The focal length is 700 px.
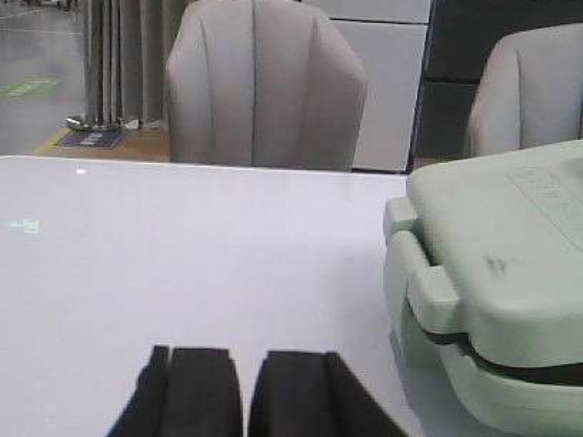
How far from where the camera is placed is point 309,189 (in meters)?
0.843

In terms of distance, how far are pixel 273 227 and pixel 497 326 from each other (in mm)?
375

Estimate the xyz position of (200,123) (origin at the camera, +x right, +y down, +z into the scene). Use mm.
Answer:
(-214, -224, 1649)

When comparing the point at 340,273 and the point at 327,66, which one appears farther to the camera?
the point at 327,66

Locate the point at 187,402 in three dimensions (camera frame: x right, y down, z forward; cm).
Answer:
(-1.4, 2.6, 9.7)

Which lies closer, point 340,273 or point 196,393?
point 196,393

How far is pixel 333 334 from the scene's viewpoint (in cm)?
52.1

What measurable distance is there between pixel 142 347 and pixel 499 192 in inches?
10.77

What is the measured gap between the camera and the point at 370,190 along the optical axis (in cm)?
85.3

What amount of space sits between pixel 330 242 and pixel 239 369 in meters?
0.248

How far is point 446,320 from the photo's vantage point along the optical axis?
0.399m

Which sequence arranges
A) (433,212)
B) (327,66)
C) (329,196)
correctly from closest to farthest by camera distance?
(433,212), (329,196), (327,66)

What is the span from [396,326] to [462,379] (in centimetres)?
10.2

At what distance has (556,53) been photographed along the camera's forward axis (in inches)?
54.13

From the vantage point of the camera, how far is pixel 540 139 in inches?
54.17

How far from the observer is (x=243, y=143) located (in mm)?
1755

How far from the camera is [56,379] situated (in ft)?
1.444

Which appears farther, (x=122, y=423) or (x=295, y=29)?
(x=295, y=29)

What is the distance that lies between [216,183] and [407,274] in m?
0.426

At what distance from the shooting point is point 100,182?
810 millimetres

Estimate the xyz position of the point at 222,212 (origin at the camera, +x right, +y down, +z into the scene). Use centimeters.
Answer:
(-7.5, -0.7, 75.1)

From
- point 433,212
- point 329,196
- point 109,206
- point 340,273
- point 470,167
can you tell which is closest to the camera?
point 433,212

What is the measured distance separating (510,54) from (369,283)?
2.941 ft
